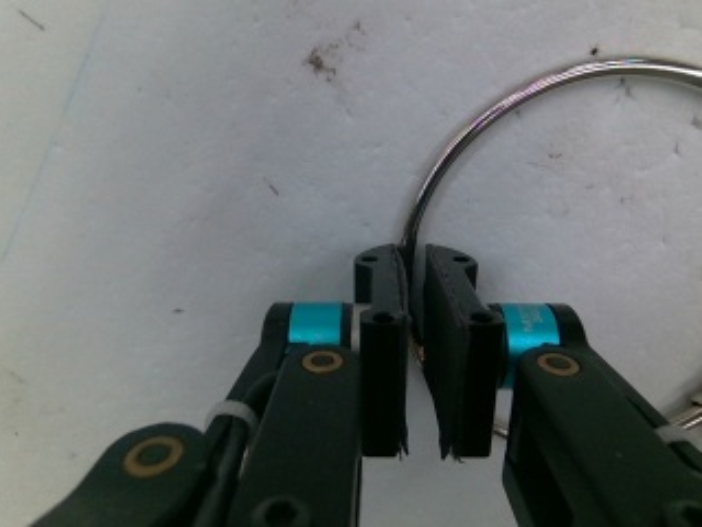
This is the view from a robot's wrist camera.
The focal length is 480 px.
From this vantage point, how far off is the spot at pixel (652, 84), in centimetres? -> 8.9 centimeters
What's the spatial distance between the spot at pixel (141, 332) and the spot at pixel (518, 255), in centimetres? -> 9.2 centimeters
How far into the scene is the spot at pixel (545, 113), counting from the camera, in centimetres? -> 9.3 centimeters
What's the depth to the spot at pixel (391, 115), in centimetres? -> 9.5 centimeters
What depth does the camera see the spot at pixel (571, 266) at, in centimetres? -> 10.3 centimeters
